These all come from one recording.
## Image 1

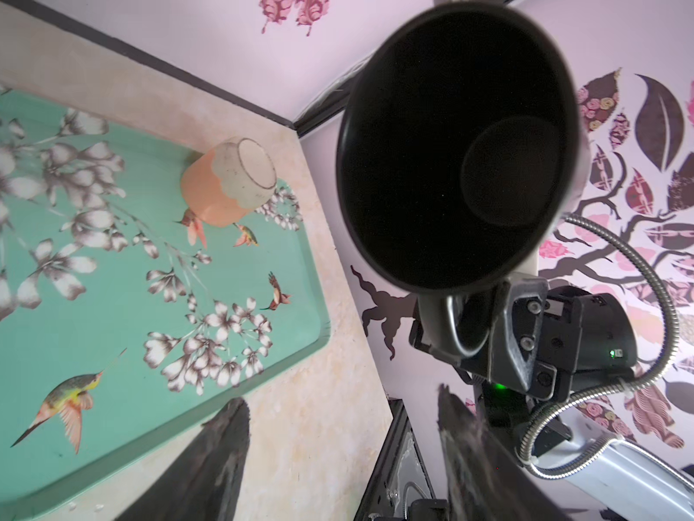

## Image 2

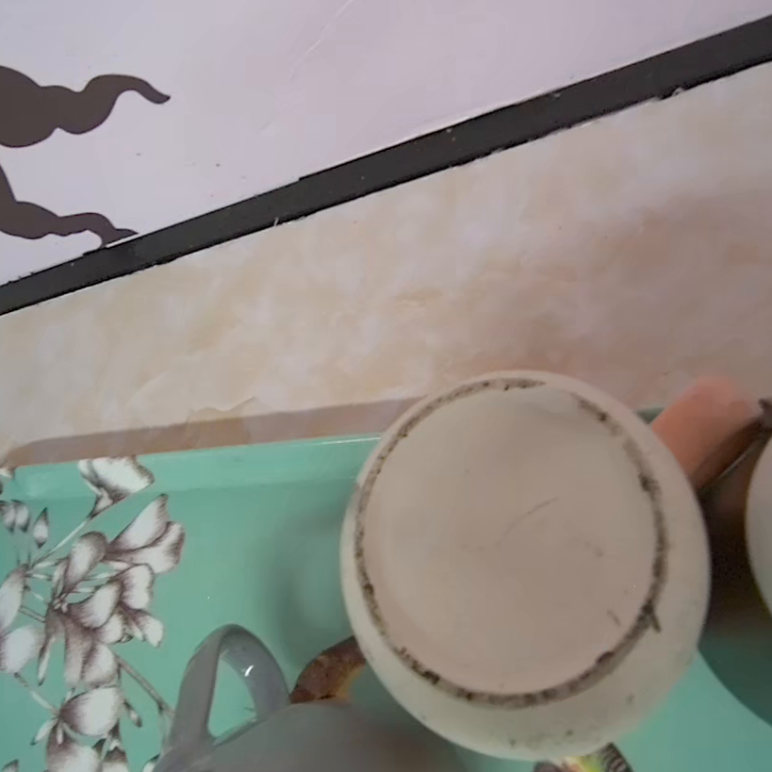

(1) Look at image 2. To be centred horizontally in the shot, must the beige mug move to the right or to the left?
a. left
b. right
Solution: a
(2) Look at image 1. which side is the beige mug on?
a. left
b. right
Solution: a
